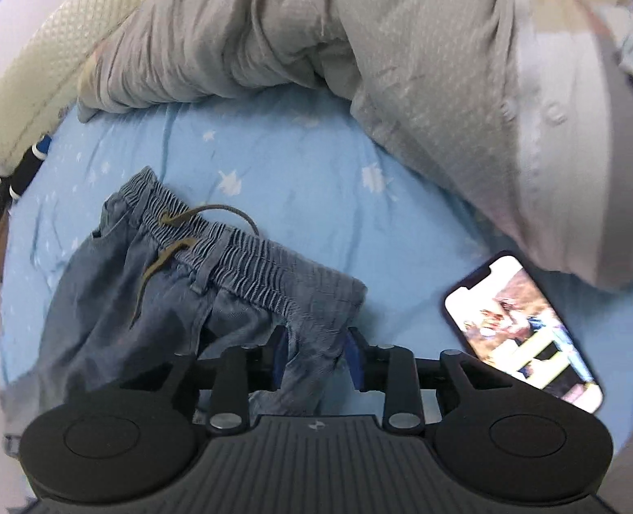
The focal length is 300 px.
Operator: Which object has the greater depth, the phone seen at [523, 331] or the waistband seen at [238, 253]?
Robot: the waistband
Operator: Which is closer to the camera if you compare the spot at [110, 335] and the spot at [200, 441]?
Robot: the spot at [200, 441]
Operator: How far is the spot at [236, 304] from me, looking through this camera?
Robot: approximately 21.0 cm
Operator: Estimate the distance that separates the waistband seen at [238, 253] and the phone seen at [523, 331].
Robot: approximately 20.9 cm
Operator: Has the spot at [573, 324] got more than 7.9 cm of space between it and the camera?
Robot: yes
